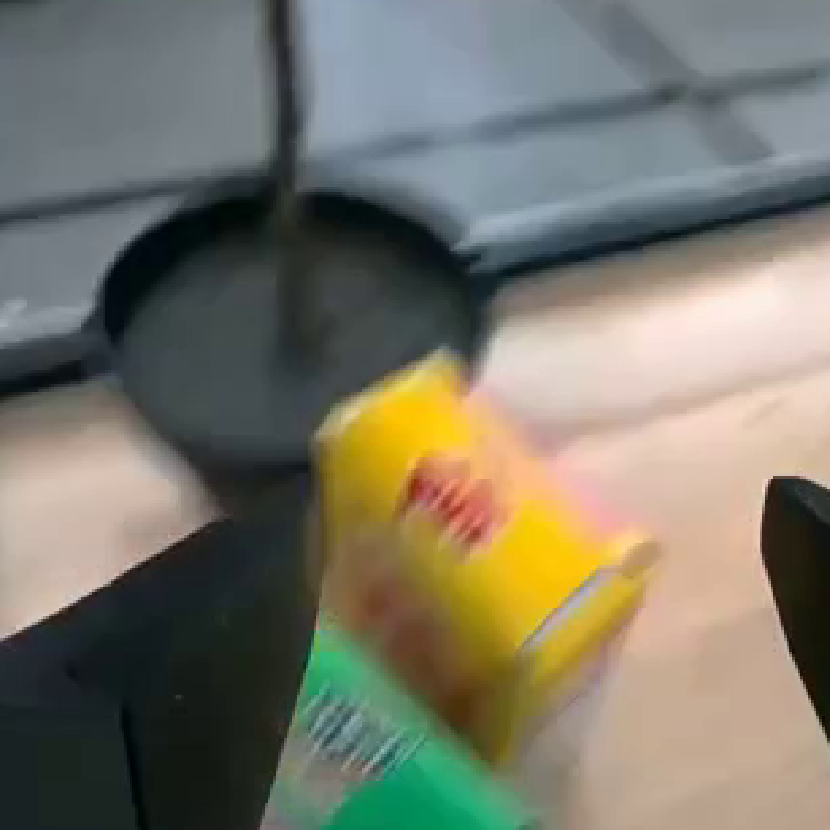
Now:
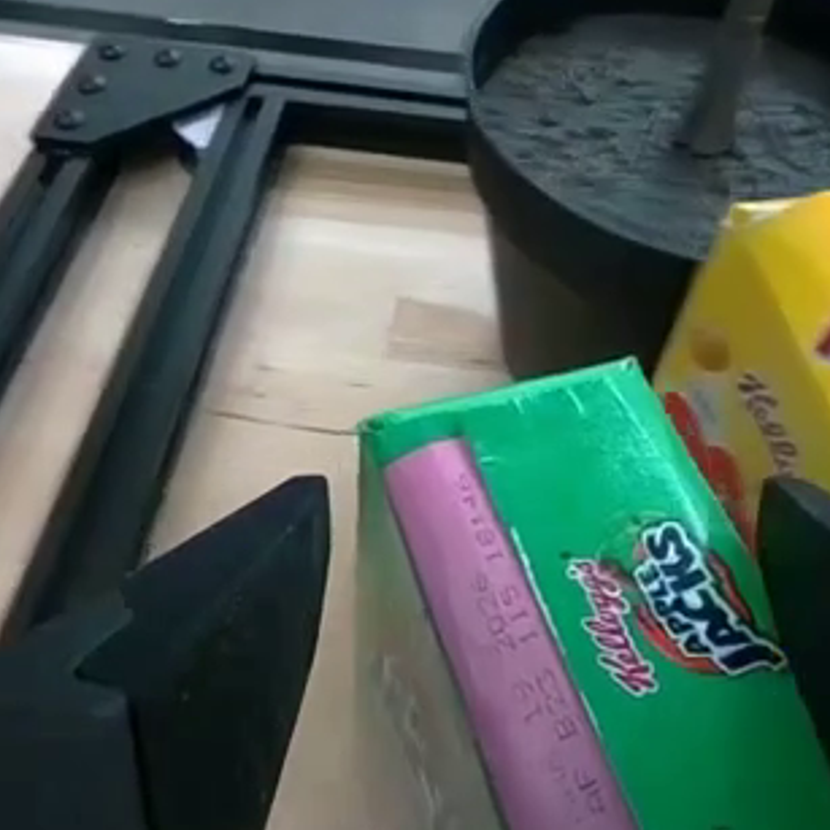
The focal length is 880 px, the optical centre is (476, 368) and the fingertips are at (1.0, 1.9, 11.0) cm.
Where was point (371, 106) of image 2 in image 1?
[24, 371]
